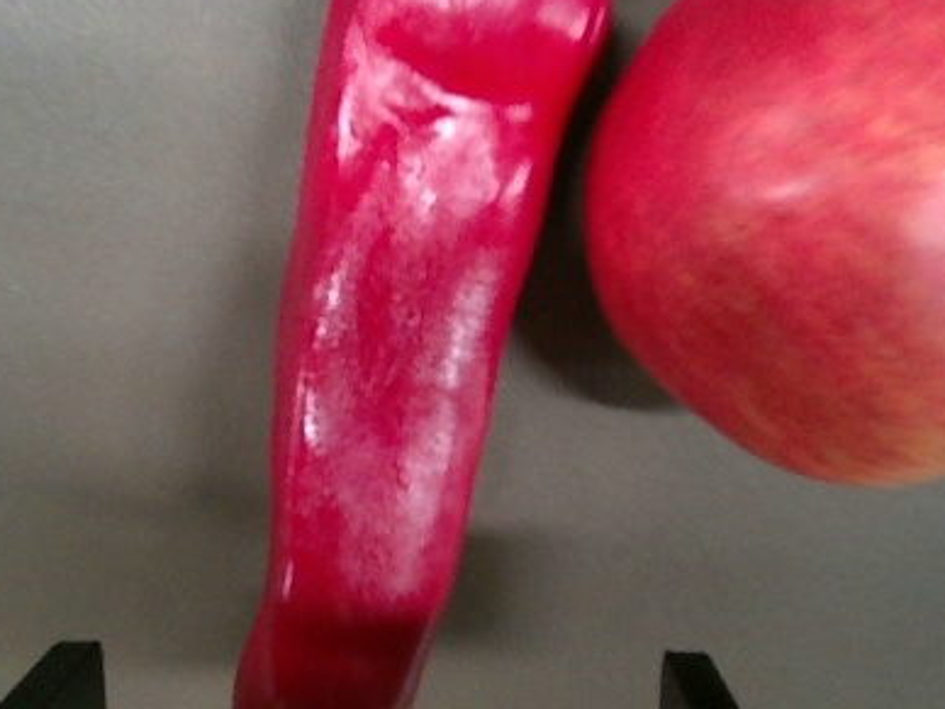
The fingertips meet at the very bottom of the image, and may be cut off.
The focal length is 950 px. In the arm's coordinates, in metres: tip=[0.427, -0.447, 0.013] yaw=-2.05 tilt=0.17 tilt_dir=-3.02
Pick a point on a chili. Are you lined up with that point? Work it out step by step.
Chili: pixel (398, 313)
Where the gripper would land: (384, 706)
Offset right in the picture ≈ 0.004 m
Offset up in the picture ≈ 0.073 m
Picture right, in the arm's axes = (cos(yaw), sin(yaw)) = (cos(-2.05), sin(-2.05)) = (-0.461, -0.887)
Picture up, in the arm's axes = (-sin(yaw), cos(yaw)) = (0.887, -0.461)
Move = offset right × picture right + offset up × picture up = 0.004 × (-0.461, -0.887) + 0.073 × (0.887, -0.461) = (0.063, -0.037) m
Target = tip + move = (0.427, -0.447) + (0.063, -0.037) = (0.490, -0.484) m
Distance to move = √(0.063² + (-0.037)²) = 0.073 m
Lined up (within 0.02 m)? 0.073 ≥ 0.02, so no
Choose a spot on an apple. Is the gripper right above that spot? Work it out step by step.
Apple: pixel (887, 205)
Where the gripper would land: (384, 706)
Offset right in the picture ≈ 0.058 m
Offset up in the picture ≈ 0.089 m
Picture right, in the arm's axes = (cos(yaw), sin(yaw)) = (cos(-2.05), sin(-2.05)) = (-0.461, -0.887)
Picture up, in the arm's axes = (-sin(yaw), cos(yaw)) = (0.887, -0.461)
Move = offset right × picture right + offset up × picture up = 0.058 × (-0.461, -0.887) + 0.089 × (0.887, -0.461) = (0.052, -0.092) m
Target = tip + move = (0.427, -0.447) + (0.052, -0.092) = (0.479, -0.539) m
Distance to move = √(0.052² + (-0.092)²) = 0.106 m
Lined up (within 0.02 m)? 0.106 ≥ 0.02, so no
